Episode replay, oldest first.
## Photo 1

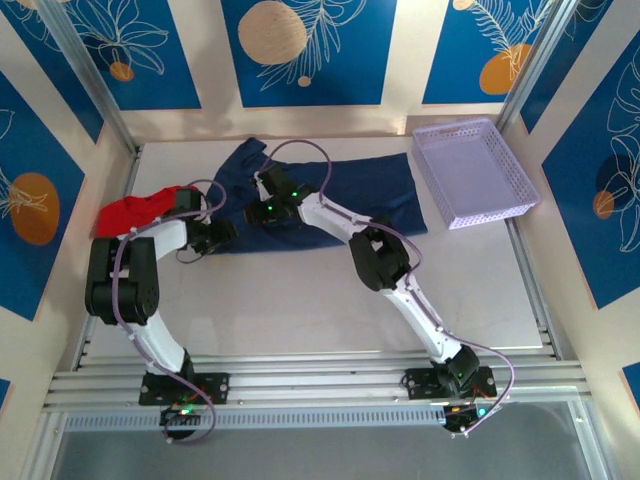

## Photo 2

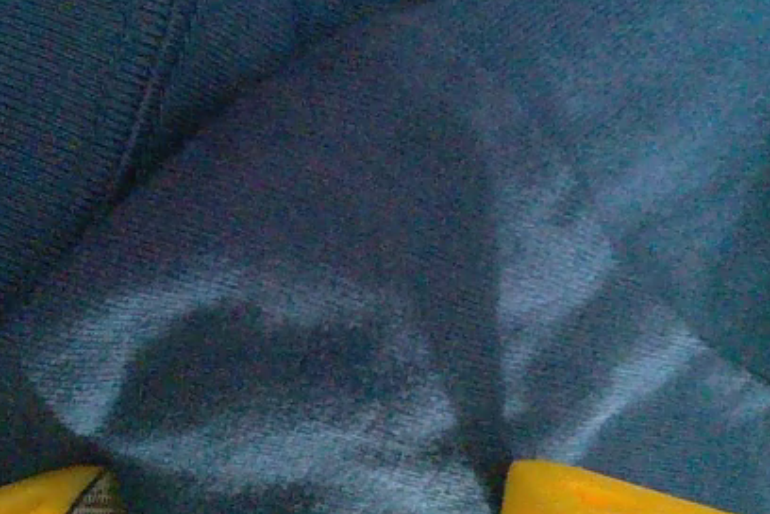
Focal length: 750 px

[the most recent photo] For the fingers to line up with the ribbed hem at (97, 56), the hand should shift 2.4 cm to the left.
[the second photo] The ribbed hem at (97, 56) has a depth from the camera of 8.3 cm.
